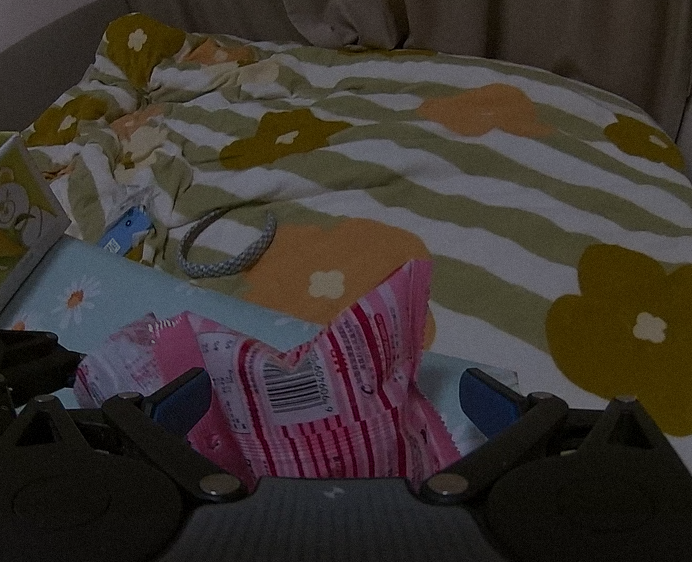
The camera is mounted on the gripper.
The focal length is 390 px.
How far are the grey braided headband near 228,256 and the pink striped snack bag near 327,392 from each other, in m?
0.441 metres

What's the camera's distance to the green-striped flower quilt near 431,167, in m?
0.589 metres

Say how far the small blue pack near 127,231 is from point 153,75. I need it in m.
0.683 metres

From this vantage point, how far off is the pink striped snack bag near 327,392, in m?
0.113 metres

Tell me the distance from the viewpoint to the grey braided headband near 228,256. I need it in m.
0.520 metres

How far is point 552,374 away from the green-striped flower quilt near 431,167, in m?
0.370 metres

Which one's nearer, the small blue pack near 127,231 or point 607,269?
Point 607,269

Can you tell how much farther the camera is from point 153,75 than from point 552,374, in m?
0.578 metres

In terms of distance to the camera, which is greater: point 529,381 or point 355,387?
Point 529,381

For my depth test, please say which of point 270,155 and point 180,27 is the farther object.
Point 180,27

